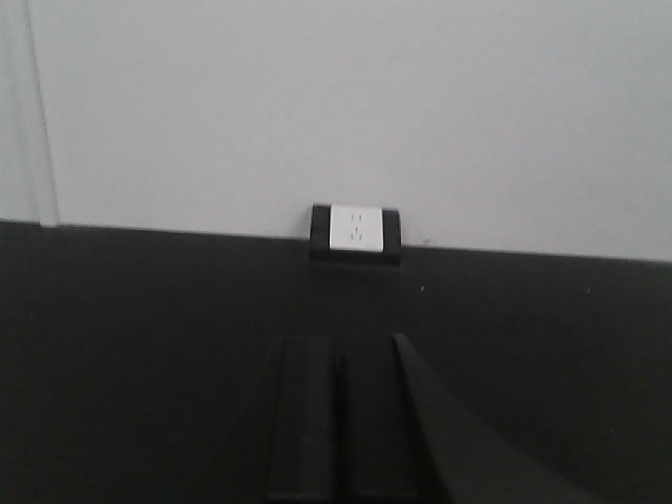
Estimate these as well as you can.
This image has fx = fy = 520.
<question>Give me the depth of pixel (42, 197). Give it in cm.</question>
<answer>84.9 cm.</answer>
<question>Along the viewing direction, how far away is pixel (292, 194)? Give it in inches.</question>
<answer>33.8 in.</answer>
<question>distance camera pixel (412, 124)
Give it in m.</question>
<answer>0.811 m.</answer>
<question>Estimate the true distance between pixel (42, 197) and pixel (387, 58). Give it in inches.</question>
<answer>23.3 in.</answer>
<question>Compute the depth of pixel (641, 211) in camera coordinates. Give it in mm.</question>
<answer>874 mm.</answer>
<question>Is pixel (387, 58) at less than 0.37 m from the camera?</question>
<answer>Nope.</answer>
